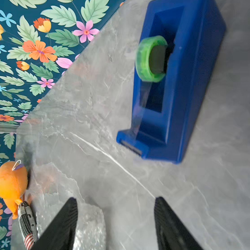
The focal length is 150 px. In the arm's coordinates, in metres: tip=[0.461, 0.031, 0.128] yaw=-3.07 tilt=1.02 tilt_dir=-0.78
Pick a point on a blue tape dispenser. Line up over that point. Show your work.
Blue tape dispenser: at (180, 81)
Going straight down, the gripper lands at: (185, 185)
Offset right in the picture ≈ 0.028 m, after correcting for the viewing angle (in raw pixels, the point is left of the landing spot)
Offset up in the picture ≈ 0.089 m
Picture right, in the arm's axes = (cos(yaw), sin(yaw)) = (cos(-3.07), sin(-3.07)) = (-0.997, -0.072)
Picture up, in the arm's axes = (-sin(yaw), cos(yaw)) = (0.072, -0.997)
Move = offset right × picture right + offset up × picture up = 0.028 × (-0.997, -0.072) + 0.089 × (0.072, -0.997) = (-0.022, -0.091) m
Target = tip + move = (0.461, 0.031) + (-0.022, -0.091) = (0.439, -0.060) m
Distance to move = √((-0.022)² + (-0.091)²) = 0.094 m
Already lined up (within 0.02 m)? 0.094 ≥ 0.02, so no
